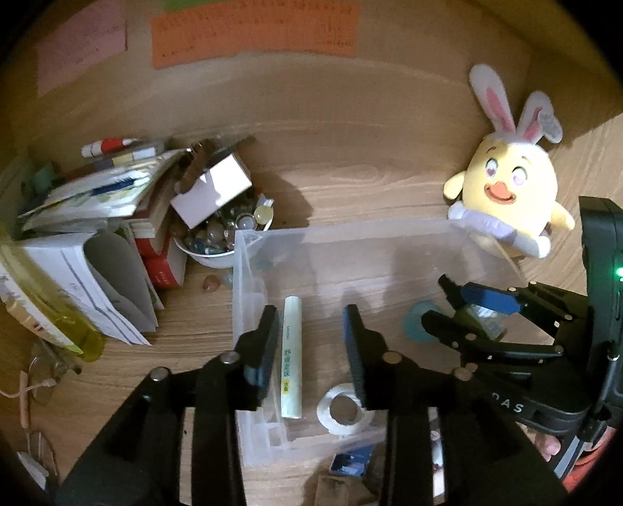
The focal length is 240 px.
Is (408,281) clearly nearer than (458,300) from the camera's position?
No

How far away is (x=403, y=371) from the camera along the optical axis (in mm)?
71

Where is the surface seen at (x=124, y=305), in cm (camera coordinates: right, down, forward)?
(-14.9, 4.3, 14.6)

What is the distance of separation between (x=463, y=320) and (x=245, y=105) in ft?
0.996

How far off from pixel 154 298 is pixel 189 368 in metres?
0.079

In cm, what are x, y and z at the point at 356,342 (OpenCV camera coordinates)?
(1.8, 3.6, 9.1)

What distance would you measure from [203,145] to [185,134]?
2.09 inches

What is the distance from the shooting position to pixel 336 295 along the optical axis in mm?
239

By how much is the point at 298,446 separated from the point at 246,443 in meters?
0.080

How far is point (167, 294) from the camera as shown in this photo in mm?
225

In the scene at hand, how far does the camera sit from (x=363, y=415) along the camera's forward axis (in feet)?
0.444

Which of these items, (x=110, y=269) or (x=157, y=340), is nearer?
(x=110, y=269)

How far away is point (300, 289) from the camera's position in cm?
24.0

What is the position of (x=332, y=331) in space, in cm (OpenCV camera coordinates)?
(1.9, 7.2, 21.3)

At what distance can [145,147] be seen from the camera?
171 millimetres

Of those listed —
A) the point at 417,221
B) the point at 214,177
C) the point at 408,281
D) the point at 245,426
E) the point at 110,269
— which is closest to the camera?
the point at 245,426

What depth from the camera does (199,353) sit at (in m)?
0.187

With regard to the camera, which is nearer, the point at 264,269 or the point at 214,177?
the point at 214,177

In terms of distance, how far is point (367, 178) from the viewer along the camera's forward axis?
0.307m

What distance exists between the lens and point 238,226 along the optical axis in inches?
8.59

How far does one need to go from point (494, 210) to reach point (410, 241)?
142 mm

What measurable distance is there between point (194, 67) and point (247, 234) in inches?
7.03

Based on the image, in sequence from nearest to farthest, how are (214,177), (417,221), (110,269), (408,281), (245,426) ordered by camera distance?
(245,426)
(110,269)
(214,177)
(417,221)
(408,281)
